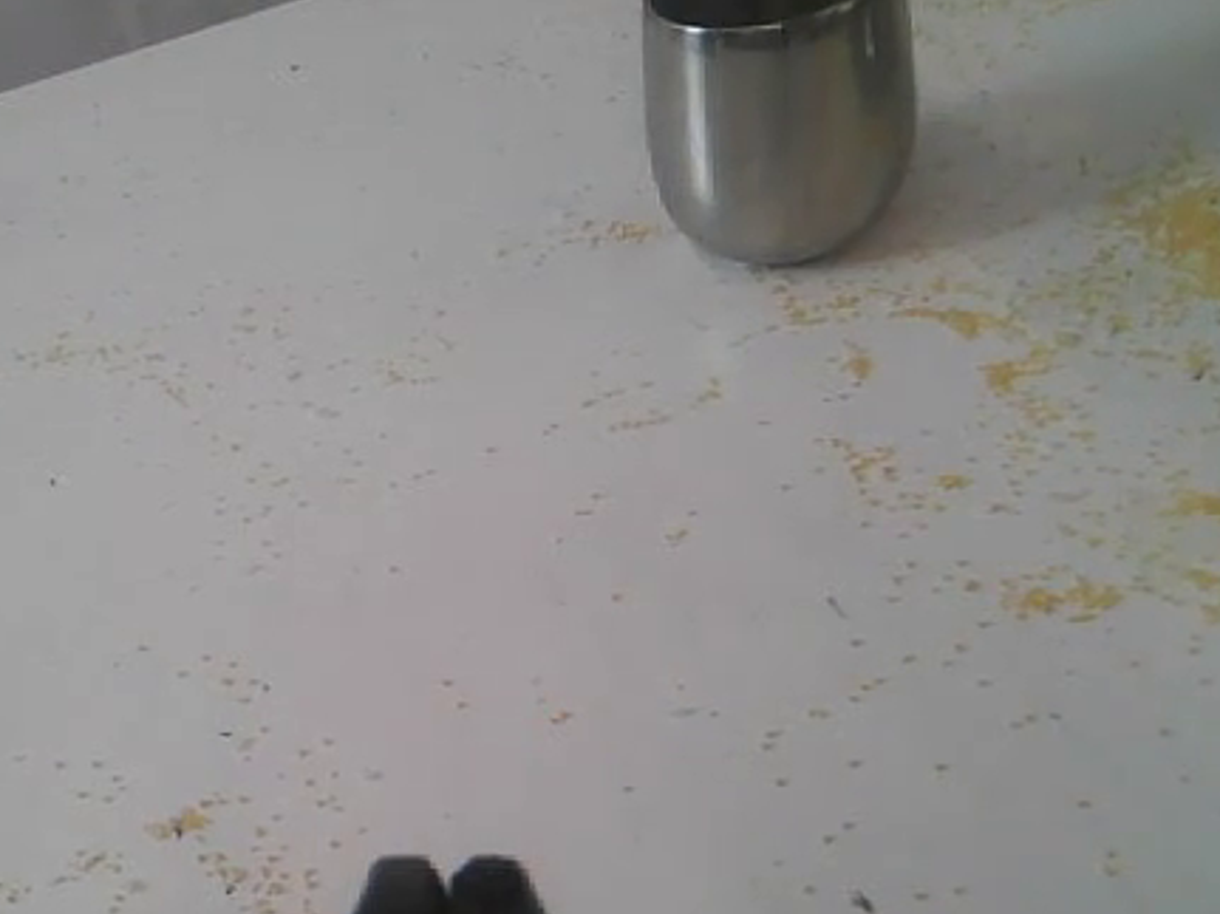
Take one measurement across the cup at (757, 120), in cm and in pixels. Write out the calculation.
Physical span: about 7.2 cm
Endpoints: (646, 120), (915, 120)
Apparent span = 915 - 646 = 269 px
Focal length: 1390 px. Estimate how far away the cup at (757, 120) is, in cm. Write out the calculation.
Depth = focal length * physical span / apparent span = 1390 * 7.2 / 269 = 37.2 cm
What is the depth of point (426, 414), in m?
0.400
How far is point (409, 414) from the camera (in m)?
0.402
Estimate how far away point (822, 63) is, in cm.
35.5
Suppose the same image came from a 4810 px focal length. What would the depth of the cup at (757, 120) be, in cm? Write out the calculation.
Depth = focal length * physical span / apparent span = 4810 * 7.2 / 269 = 128.7 cm
